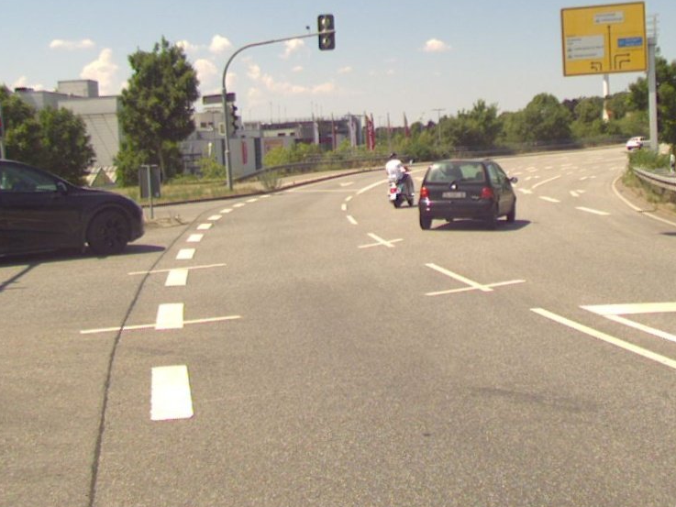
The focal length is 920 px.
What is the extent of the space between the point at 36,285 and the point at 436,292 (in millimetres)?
5501

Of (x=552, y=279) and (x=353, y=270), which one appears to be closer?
(x=552, y=279)

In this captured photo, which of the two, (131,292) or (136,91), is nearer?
(131,292)

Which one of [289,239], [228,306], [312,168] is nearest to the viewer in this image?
[228,306]

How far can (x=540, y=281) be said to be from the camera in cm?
1170

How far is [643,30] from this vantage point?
45432mm

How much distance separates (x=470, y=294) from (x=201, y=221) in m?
16.7

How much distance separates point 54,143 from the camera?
2489 inches

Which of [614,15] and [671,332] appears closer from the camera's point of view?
[671,332]

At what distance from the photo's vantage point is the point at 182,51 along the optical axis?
50.4m

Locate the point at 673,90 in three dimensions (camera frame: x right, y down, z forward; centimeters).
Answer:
(2081, -980, 5555)

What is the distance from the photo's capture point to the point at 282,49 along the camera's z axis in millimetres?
35776

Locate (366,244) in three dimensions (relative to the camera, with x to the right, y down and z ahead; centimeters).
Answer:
(56, -19, 1780)

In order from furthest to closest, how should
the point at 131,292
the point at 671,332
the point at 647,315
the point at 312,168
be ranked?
1. the point at 312,168
2. the point at 131,292
3. the point at 647,315
4. the point at 671,332

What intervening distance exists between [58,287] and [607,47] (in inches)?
1554

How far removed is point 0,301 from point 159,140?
39120mm

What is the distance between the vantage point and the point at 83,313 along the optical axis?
397 inches

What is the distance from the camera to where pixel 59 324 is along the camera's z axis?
30.4 ft

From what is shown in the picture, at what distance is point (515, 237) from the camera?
18669 millimetres

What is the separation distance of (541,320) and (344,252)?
755 centimetres

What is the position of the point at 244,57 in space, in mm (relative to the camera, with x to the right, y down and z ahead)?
(-3705, -7595, 36057)

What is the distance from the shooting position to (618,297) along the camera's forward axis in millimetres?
9932

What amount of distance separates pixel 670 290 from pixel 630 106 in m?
50.2
